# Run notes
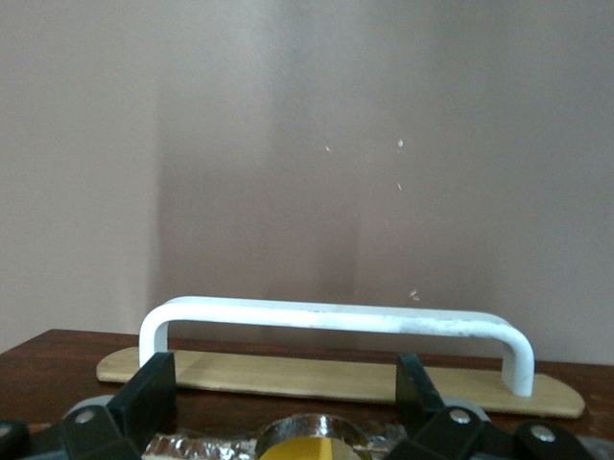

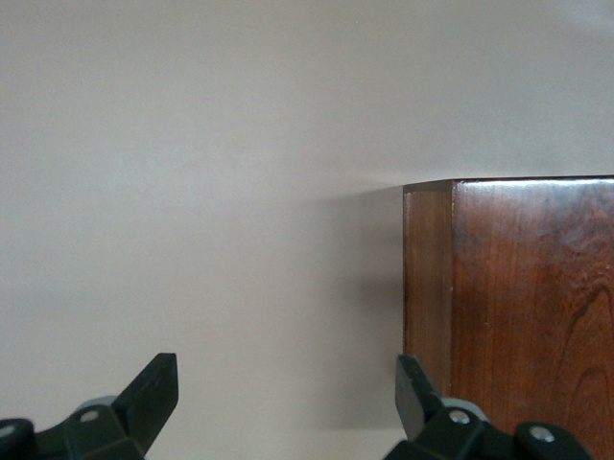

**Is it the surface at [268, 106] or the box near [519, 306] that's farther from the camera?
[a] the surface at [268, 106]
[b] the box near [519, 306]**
a

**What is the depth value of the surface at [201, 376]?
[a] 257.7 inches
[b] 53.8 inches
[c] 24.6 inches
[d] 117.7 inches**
c

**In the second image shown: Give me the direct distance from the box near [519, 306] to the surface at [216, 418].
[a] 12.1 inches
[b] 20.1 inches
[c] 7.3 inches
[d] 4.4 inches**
b

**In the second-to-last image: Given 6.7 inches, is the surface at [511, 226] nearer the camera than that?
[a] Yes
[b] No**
b

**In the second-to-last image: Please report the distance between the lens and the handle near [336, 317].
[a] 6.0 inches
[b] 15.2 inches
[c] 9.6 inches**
a

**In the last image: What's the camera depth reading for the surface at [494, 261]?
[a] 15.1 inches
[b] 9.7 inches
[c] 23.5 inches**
a

